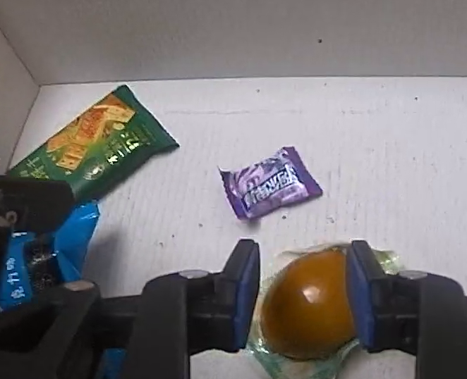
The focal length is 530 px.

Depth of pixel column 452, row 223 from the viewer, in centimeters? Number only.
21.4

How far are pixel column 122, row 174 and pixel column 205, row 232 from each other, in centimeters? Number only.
5.5

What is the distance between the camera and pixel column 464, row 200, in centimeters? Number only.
21.8

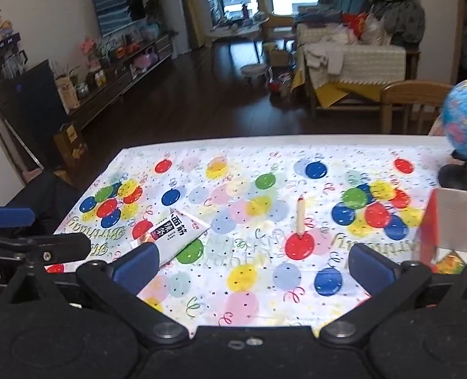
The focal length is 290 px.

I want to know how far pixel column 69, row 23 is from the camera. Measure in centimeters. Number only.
241.0

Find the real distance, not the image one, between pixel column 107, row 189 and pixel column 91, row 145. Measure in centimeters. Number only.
211.1

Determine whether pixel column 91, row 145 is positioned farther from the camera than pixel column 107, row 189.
yes

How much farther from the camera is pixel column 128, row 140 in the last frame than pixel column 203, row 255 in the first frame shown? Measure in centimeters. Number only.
212.2

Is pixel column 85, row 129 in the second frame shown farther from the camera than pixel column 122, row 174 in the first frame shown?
yes

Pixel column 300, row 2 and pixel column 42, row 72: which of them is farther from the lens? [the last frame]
pixel column 300, row 2

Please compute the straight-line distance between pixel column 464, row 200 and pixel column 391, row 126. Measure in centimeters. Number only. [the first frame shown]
5.1

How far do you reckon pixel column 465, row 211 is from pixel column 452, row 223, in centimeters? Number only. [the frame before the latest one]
0.9

